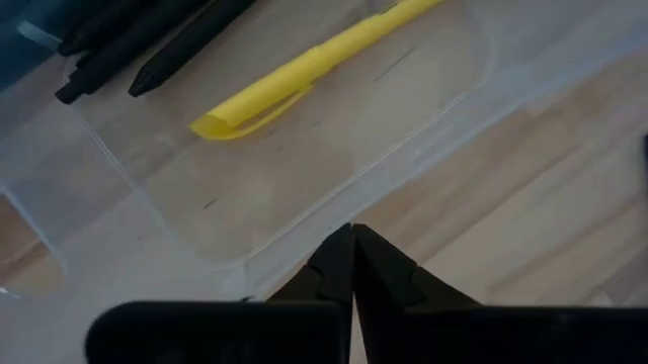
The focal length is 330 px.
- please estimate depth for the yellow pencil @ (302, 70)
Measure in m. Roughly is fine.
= 0.14
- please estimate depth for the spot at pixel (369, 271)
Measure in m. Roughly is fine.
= 0.08
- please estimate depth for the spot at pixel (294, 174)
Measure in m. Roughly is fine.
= 0.15
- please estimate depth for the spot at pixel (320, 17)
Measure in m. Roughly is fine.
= 0.15
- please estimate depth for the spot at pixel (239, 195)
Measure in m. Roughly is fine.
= 0.15
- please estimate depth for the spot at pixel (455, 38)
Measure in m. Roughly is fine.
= 0.15
